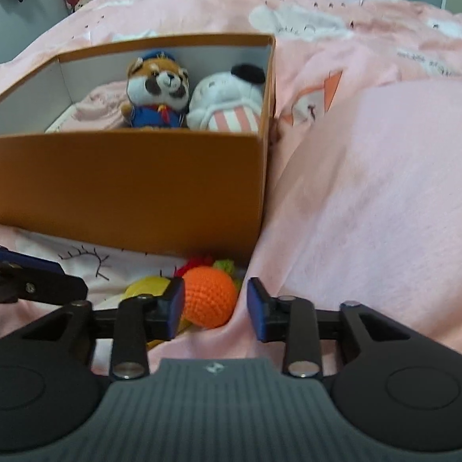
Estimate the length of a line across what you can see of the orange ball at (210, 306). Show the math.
Real size ~ 4.3 cm
Endpoints: (210, 266), (211, 329)
Size in pixels = sqrt((211 - 210)**2 + (329 - 266)**2) = 63 px
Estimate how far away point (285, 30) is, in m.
0.494
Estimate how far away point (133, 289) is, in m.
0.221
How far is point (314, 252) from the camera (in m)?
0.158
